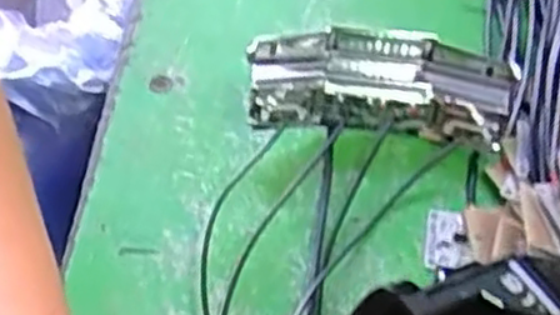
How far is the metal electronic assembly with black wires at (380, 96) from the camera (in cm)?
33.9
